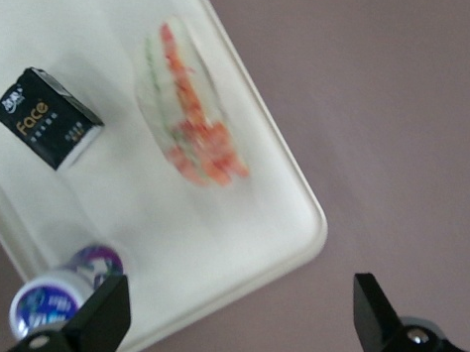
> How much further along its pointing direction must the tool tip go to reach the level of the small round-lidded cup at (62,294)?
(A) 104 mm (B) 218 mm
(A) 104 mm
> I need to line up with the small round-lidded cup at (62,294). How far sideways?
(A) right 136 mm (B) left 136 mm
(B) left 136 mm
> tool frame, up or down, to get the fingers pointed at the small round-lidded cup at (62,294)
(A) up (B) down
(B) down
